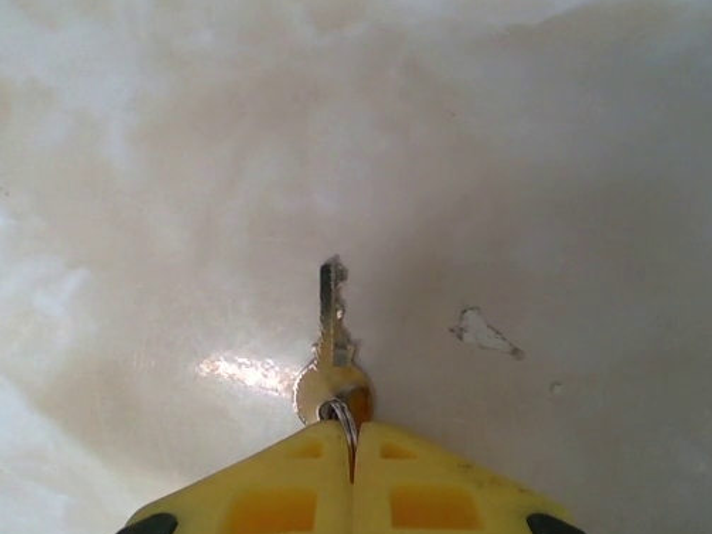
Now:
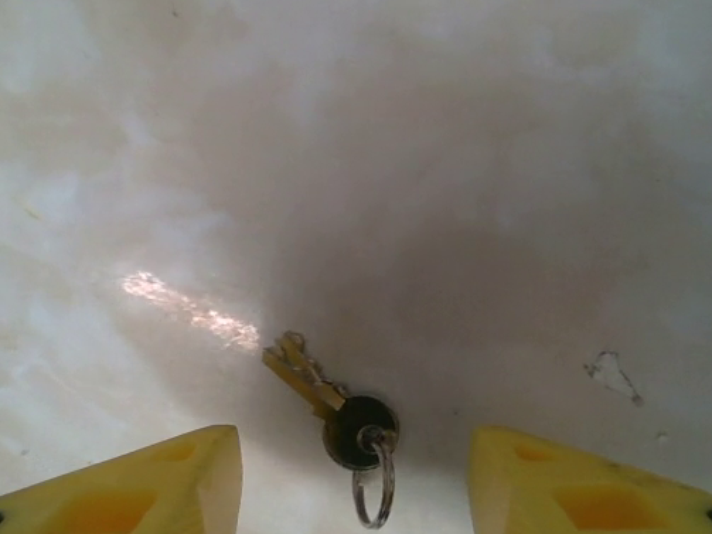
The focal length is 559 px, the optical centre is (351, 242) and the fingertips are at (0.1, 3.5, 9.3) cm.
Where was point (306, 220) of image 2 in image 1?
[151, 253]
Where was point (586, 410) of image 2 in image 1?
[469, 376]
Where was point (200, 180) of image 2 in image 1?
[55, 244]
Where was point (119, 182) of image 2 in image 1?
out of view
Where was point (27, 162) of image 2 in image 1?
out of view
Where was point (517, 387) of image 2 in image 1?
[393, 368]
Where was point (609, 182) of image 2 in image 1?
[406, 130]
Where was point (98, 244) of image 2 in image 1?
out of view
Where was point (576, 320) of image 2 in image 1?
[426, 284]
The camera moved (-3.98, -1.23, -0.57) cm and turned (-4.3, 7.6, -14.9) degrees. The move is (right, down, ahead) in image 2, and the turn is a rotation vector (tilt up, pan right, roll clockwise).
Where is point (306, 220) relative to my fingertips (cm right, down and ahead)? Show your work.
In image 1: (151, 253)
Lens distortion: small
Without the rotation = (151, 253) rotated by (4.3, -7.6, 14.9) degrees = (72, 146)
Parallax in x = 72 - 306 = -234 px
Pixels from centre = 72 - 351 = -279 px
Depth = (focal length * move right - pixels from centre * move ahead) / parallax = (559 * (-3.98) - (-279) * (-0.57)) / (-234) = (-2224.82 - 159.03) / (-234) = -2383.85 / (-234) = 10.2 cm
Right of the camera = (x - centre x) * depth / focal length = (306 - 351) * 10.2 / 559 = -0.8 cm
Down from the camera = (y - centre y) * depth / focal length = (220 - 242) * 10.2 / 559 = -0.4 cm
Offset = (right, down, depth) - fingertips = (-0.8, -0.4, 10.2) - (0.1, 3.5, 9.3) = (-0.9, -3.9, 0.9) cm
Is that point where the fingertips would close? no
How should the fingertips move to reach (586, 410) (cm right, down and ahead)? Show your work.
In image 1: (469, 376)
Lens distortion: small
Without the rotation = (469, 376) rotated by (4.3, -7.6, 14.9) degrees = (361, 347)
Parallax in x = 361 - 586 = -225 px
Pixels from centre = 361 - 351 = 10 px
Depth = (focal length * move right - pixels from centre * move ahead) / parallax = (559 * (-3.98) - 10 * (-0.57)) / (-225) = (-2224.82 - (-5.7)) / (-225) = -2219.12 / (-225) = 9.9 cm
Right of the camera = (x - centre x) * depth / focal length = (586 - 351) * 9.9 / 559 = 4.2 cm
Down from the camera = (y - centre y) * depth / focal length = (410 - 242) * 9.9 / 559 = 3.0 cm
Offset = (right, down, depth) - fingertips = (4.2, 3.0, 9.9) - (0.1, 3.5, 9.3) = (4.1, -0.5, 0.6) cm
Is that point where the fingertips would close? maybe
